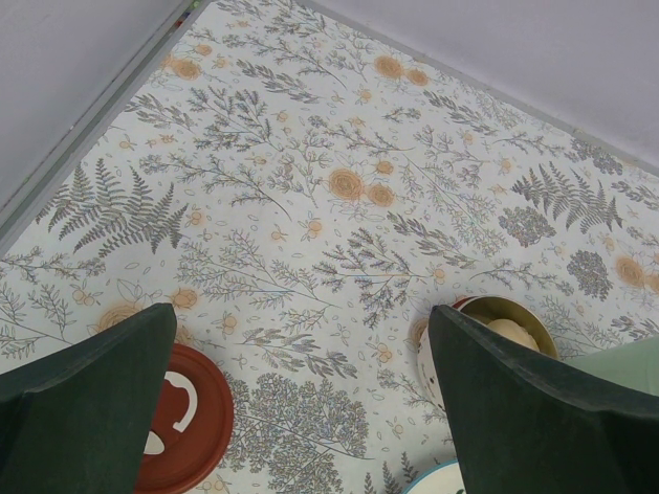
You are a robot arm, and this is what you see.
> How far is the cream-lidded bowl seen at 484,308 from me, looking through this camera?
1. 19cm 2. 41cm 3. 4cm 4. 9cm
2
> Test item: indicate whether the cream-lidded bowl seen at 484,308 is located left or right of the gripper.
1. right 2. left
1
